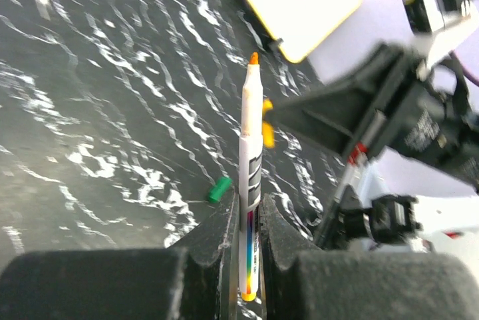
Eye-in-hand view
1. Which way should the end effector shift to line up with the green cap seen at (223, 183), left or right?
Looks like left.
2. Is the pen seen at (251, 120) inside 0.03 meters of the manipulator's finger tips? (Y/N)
N
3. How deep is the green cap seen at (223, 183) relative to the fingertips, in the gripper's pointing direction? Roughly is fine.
Approx. 15 centimeters.
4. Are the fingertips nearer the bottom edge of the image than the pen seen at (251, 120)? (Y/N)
Y.
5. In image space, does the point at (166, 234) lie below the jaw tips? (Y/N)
Y.
